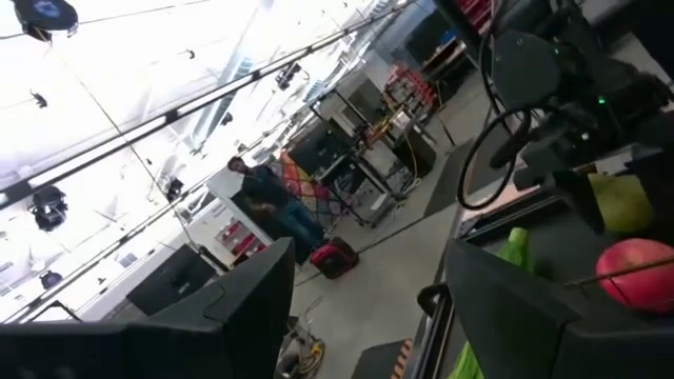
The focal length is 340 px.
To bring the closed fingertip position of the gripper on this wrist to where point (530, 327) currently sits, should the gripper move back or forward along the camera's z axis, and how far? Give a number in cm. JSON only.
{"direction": "back", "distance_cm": 4.3}

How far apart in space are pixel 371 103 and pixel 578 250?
477.3cm

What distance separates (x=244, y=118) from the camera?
495.1 cm

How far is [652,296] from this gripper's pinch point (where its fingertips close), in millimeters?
366

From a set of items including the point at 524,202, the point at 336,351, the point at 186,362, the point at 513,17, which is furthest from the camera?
the point at 336,351

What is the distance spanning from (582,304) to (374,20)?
5.502 metres

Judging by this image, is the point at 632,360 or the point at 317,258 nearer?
the point at 632,360

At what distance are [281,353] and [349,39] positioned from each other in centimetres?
428.2

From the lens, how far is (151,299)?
278.8 centimetres

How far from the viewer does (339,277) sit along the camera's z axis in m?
3.855

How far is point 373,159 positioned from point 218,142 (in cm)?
222.3

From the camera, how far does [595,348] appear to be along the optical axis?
51 millimetres

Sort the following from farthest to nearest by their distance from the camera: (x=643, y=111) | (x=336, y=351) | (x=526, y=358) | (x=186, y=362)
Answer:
1. (x=336, y=351)
2. (x=643, y=111)
3. (x=526, y=358)
4. (x=186, y=362)

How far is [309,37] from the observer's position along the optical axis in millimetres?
4911

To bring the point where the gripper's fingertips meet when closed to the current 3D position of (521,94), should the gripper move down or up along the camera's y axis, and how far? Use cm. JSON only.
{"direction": "up", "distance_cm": 11.4}

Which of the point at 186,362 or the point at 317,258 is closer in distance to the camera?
the point at 186,362

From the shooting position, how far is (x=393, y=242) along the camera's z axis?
3.477m

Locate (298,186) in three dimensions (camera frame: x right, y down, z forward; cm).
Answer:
(-55.5, -7.6, 458.2)

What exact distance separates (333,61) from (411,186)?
2.278 metres

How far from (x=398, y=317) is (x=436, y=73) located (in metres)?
3.675

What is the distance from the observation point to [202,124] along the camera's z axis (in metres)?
4.662

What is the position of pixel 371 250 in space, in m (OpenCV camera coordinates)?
(0.346, 0.638, 3.789)

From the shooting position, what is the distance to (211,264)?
3.138m

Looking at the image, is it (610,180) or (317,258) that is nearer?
(610,180)

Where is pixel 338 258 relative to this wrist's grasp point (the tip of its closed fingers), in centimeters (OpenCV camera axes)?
(-2.6, 72.0, 372.2)

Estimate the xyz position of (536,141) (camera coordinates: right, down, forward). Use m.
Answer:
(0.203, -0.053, 0.349)

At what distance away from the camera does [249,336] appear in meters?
0.065
